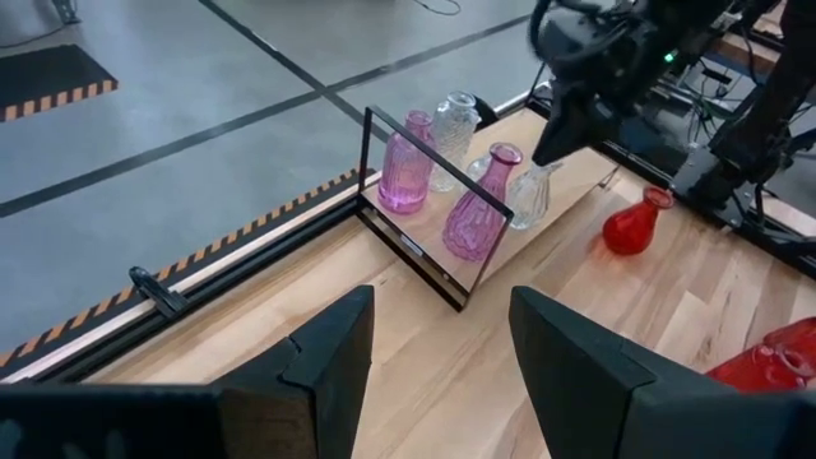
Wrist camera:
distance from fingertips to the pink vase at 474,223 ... 36.8cm.
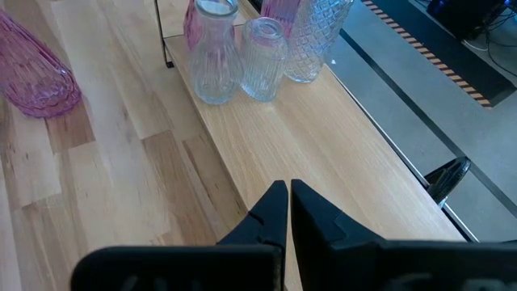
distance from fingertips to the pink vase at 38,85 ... 32.0cm.
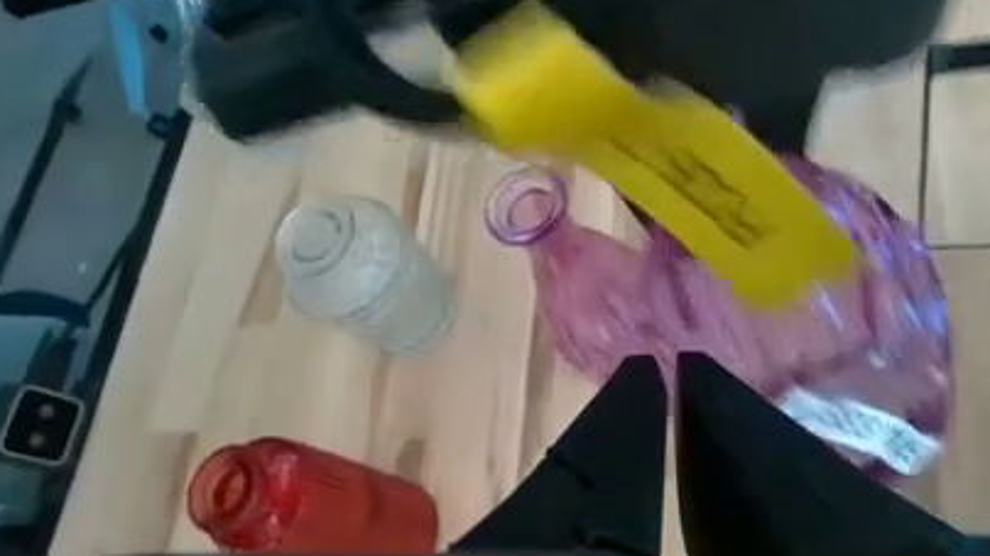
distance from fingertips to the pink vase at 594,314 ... 26.7cm.
